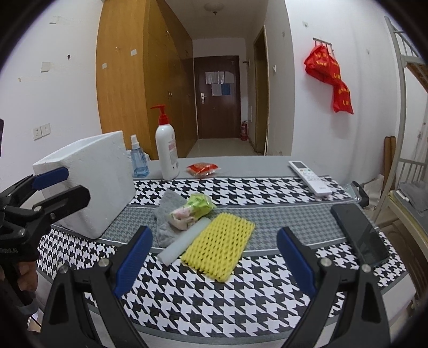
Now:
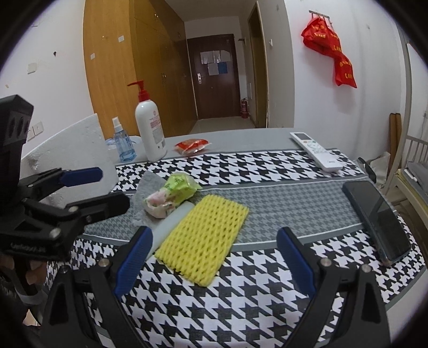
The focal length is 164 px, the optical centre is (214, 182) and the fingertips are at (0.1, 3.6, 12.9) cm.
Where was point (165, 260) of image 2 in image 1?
[191, 262]
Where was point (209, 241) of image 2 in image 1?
[226, 248]
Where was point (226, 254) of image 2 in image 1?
[239, 258]
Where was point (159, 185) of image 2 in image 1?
[179, 202]
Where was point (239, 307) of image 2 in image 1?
[250, 297]
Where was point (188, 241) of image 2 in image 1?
[209, 247]
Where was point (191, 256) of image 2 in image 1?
[212, 258]
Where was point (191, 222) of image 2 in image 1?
[211, 233]
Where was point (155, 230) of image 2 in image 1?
[178, 239]
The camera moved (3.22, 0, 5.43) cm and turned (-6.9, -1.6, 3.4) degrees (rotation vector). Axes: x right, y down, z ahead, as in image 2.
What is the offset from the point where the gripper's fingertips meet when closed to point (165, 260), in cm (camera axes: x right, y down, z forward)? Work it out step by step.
In image 1: (191, 262)
Lens distortion: too large to triangulate
Estimated depth ≈ 15.6 cm
Right of the camera ≈ -5.2 cm
Down from the camera ≈ 8.3 cm
Offset = (right, down, depth) - fingertips = (-5.2, 8.3, 15.6) - (0.1, 3.6, 12.9) = (-5.3, 4.7, 2.7) cm
Between the fingers? no
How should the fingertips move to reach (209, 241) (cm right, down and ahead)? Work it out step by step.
In image 1: (226, 248)
Lens distortion: too large to triangulate
Estimated depth ≈ 17.0 cm
Right of the camera ≈ -0.5 cm
Down from the camera ≈ 6.5 cm
Offset = (right, down, depth) - fingertips = (-0.5, 6.5, 17.0) - (0.1, 3.6, 12.9) = (-0.6, 2.9, 4.1) cm
Between the fingers? no
